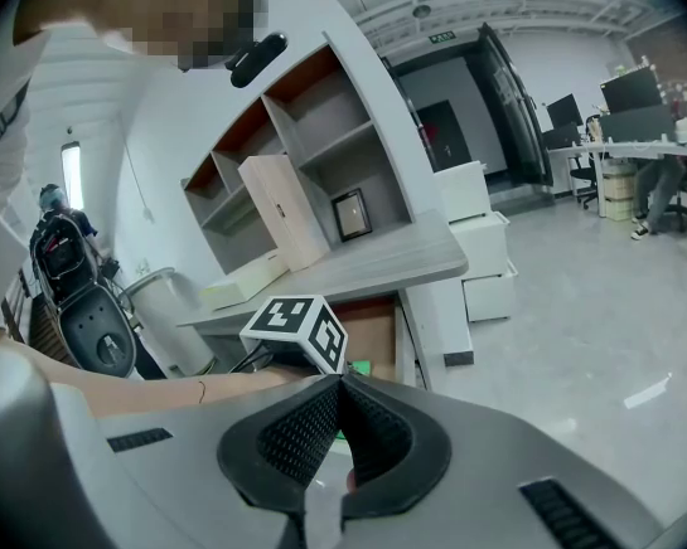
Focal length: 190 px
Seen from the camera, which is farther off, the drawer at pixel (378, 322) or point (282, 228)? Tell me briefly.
Point (282, 228) is deeper.
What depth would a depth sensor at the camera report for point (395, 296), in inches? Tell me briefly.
Depth: 11.8 in.
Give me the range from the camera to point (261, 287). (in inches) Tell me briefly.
That's 19.2 in.
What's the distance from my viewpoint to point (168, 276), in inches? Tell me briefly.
The depth is 50.1 in.
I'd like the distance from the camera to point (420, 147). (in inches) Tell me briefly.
It's about 18.8 in away.
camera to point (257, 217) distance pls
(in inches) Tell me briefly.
Depth: 30.7 in.
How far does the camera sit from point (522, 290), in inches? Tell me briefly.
It's roughly 36.9 in from the lens.
